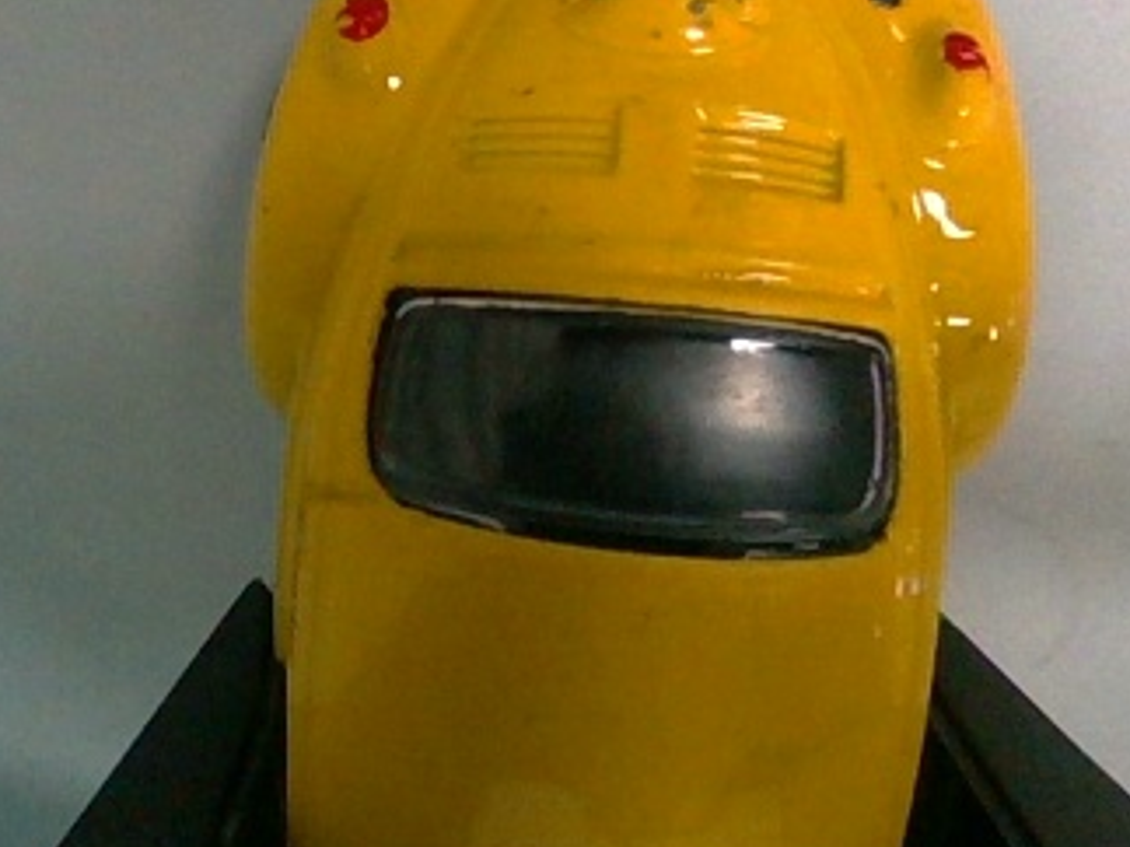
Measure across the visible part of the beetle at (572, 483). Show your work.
True size ≈ 3.5 cm
Edge pixels: (285, 483), (949, 483)
Size in the image = 949 - 285 = 664 px
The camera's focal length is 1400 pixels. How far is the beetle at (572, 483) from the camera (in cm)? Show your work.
Depth = focal length · true size / size in the image = 1400 · 3.5 / 664 = 7.4 cm
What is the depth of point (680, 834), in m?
0.072
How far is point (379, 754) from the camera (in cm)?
7.4
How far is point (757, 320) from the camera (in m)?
0.070
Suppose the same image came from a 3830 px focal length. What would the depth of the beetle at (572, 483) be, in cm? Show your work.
Depth = focal length · true size / size in the image = 3830 · 3.5 / 664 = 20.2 cm
